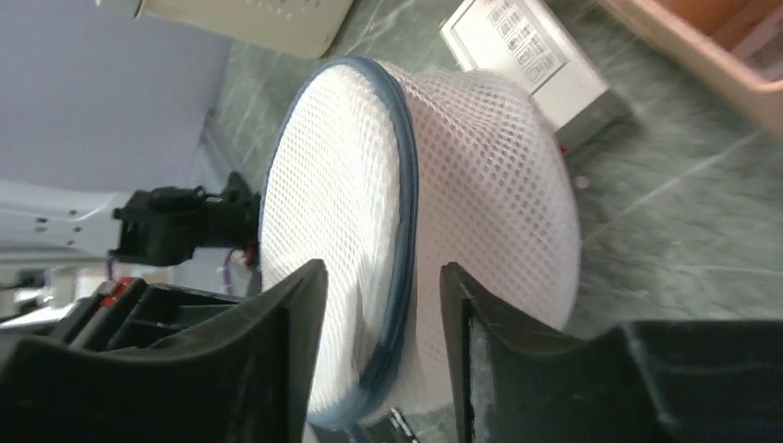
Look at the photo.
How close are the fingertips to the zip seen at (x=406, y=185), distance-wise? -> Approx. 3.5 centimetres.
